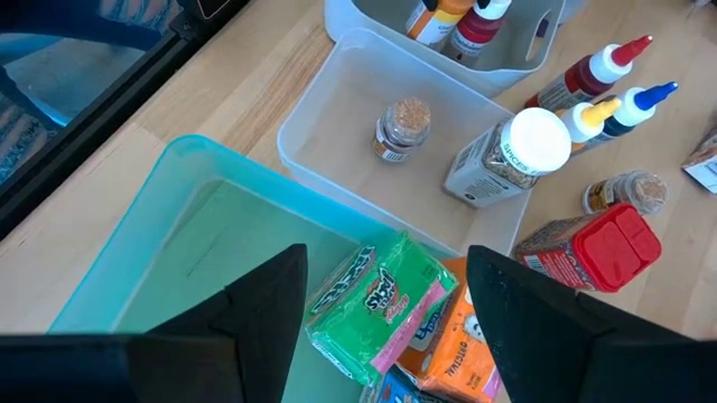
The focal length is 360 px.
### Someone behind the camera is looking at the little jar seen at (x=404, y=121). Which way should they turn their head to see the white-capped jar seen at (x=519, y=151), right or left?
right

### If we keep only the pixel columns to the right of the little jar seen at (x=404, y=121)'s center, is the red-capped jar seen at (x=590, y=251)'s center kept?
yes

